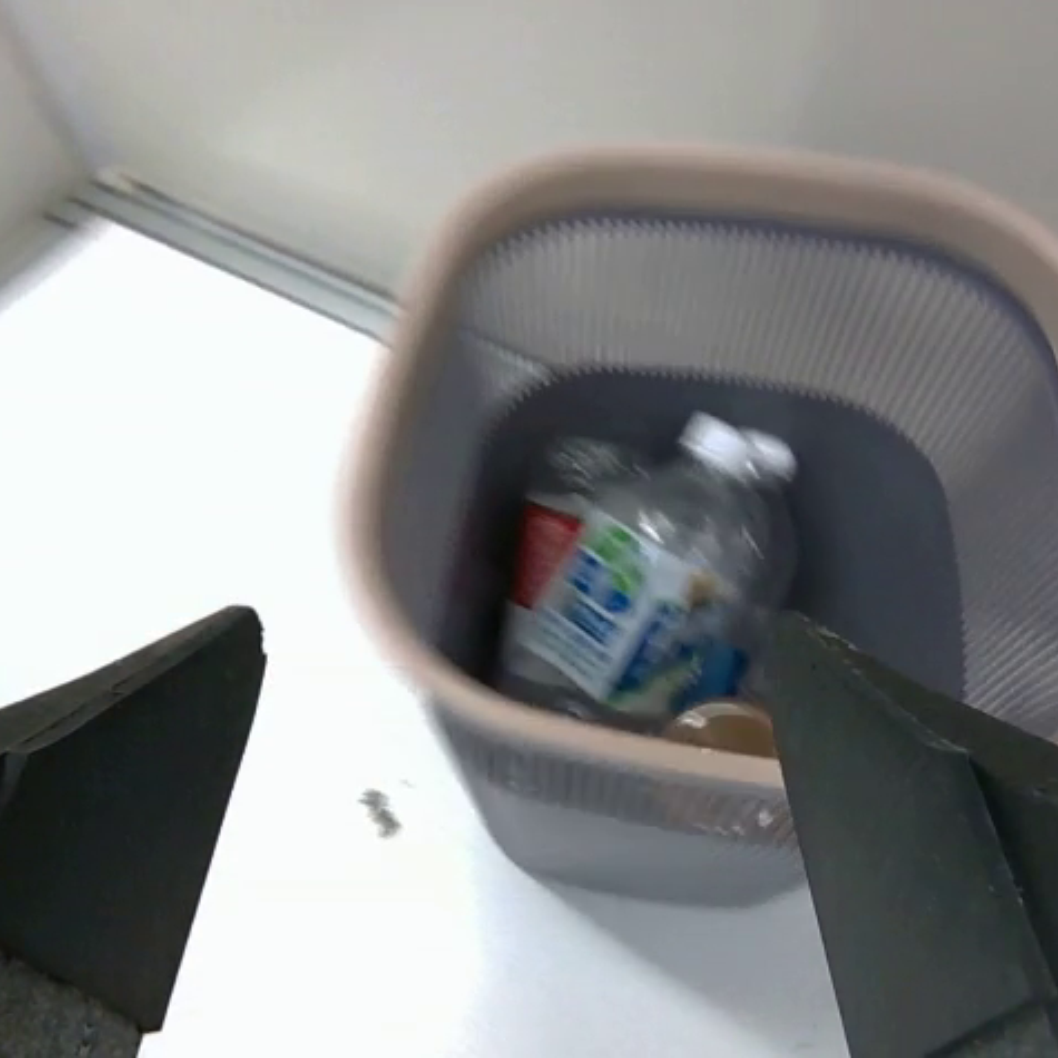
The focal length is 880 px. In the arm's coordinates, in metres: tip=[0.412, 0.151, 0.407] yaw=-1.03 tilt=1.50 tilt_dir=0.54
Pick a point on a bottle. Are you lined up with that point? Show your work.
Bottle: pixel (660, 573)
Spot straight below the gripper: (530, 979)
Gap right in the image ≈ 0.054 m
Gap up in the image ≈ 0.125 m
Image right, in the arm's axes = (cos(yaw), sin(yaw)) = (cos(-1.03), sin(-1.03)) = (0.515, -0.857)
Image up, in the arm's axes = (-sin(yaw), cos(yaw)) = (0.857, 0.515)
Move = gap right · image right + gap up · image up = 0.054 · (0.515, -0.857) + 0.125 · (0.857, 0.515) = (0.135, 0.018) m
Target = tip + move = (0.412, 0.151) + (0.135, 0.018) = (0.547, 0.169) m
Length of the move = √(0.135² + 0.018²) = 0.136 m
Lined up (within 0.02 m)? 0.136 ≥ 0.02, so no
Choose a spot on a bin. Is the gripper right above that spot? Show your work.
Bin: pixel (872, 312)
Spot straight below the gripper: (530, 979)
Gap right in the image ≈ 0.148 m
Gap up in the image ≈ 0.226 m
Image right, in the arm's axes = (cos(yaw), sin(yaw)) = (cos(-1.03), sin(-1.03)) = (0.515, -0.857)
Image up, in the arm's axes = (-sin(yaw), cos(yaw)) = (0.857, 0.515)
Move = gap right · image right + gap up · image up = 0.148 · (0.515, -0.857) + 0.226 · (0.857, 0.515) = (0.270, -0.010) m
Target = tip + move = (0.412, 0.151) + (0.270, -0.010) = (0.682, 0.141) m
Length of the move = √(0.270² + (-0.010)²) = 0.270 m
Lined up (within 0.02 m)? 0.270 ≥ 0.02, so no
